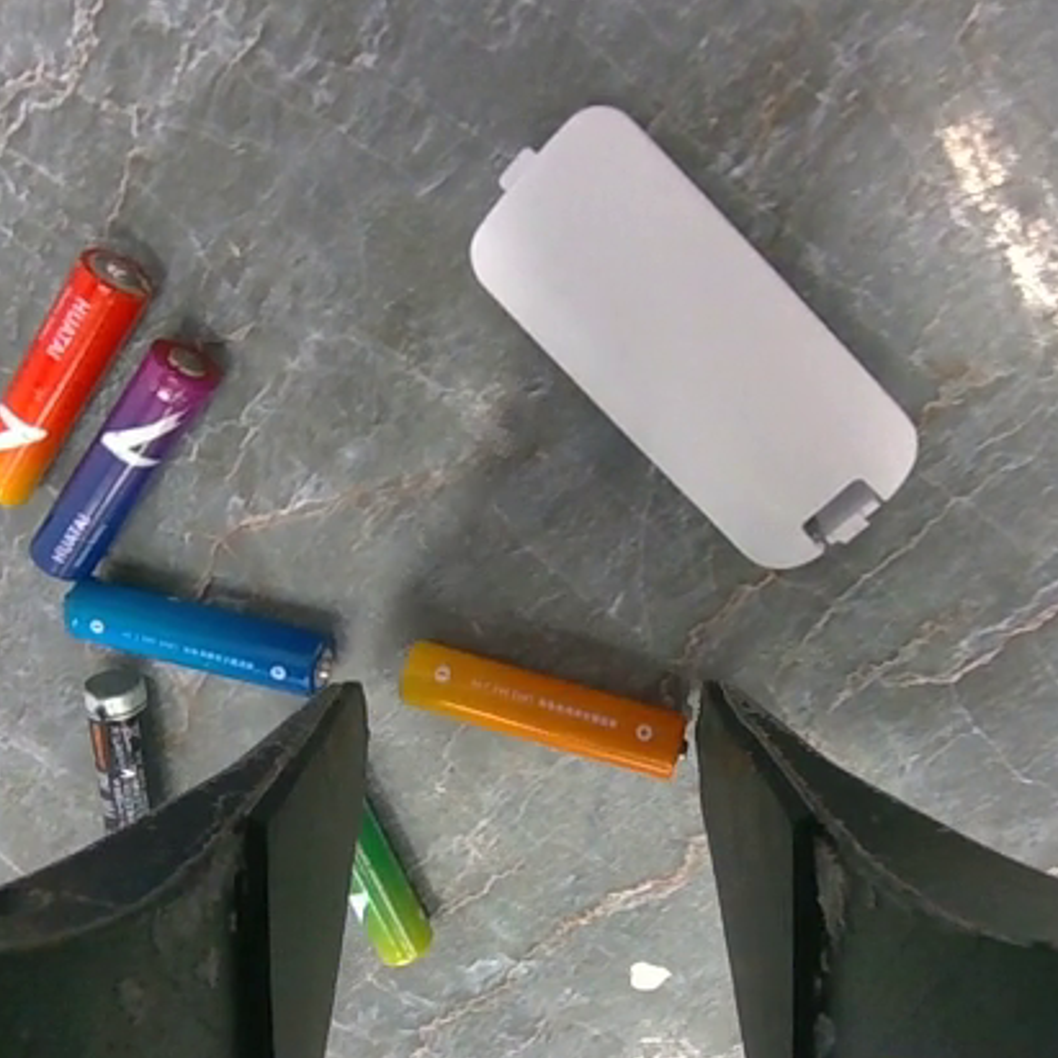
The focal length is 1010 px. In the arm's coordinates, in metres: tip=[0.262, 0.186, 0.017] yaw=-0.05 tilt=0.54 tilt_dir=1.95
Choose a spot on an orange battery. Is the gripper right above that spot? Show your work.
Orange battery: pixel (557, 714)
Going straight down, the gripper lands at: (532, 702)
Offset right in the image ≈ 0.004 m
Offset up in the image ≈ -0.002 m
Image right, in the arm's axes = (cos(yaw), sin(yaw)) = (cos(-0.05), sin(-0.05)) = (0.999, -0.050)
Image up, in the arm's axes = (-sin(yaw), cos(yaw)) = (0.050, 0.999)
Move = offset right × image right + offset up × image up = 0.004 × (0.999, -0.050) + (-0.002) × (0.050, 0.999) = (0.004, -0.002) m
Goal = tip + move = (0.262, 0.186) + (0.004, -0.002) = (0.266, 0.184) m
Distance to move = √(0.004² + (-0.002)²) = 0.004 m
Lined up (within 0.02 m)? 0.004 < 0.02, so yes
